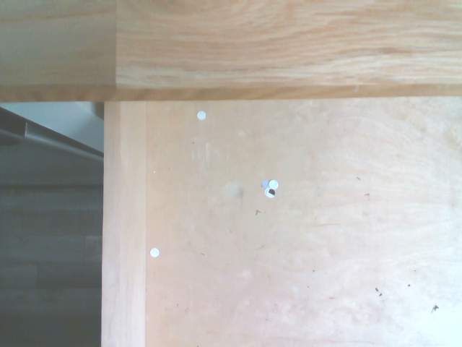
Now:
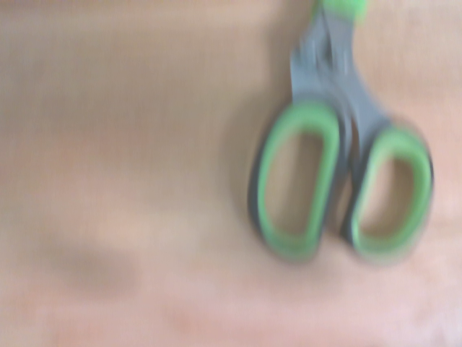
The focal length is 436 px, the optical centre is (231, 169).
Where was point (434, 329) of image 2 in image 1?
out of view
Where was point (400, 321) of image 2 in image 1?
out of view
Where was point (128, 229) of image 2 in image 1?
out of view
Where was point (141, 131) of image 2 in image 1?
out of view
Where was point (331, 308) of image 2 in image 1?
out of view
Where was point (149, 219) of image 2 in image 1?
out of view
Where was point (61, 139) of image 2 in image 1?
out of view
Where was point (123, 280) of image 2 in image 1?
out of view
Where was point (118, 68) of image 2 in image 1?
out of view
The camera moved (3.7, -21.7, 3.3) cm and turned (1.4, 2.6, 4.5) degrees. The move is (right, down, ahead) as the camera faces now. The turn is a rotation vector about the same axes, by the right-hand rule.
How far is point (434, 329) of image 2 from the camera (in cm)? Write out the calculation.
Same point in image 1: out of view, so can't triangulate
Estimated depth ≈ 18.8 cm
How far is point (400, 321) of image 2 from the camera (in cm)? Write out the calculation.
Same point in image 1: out of view, so can't triangulate
Estimated depth ≈ 18.8 cm
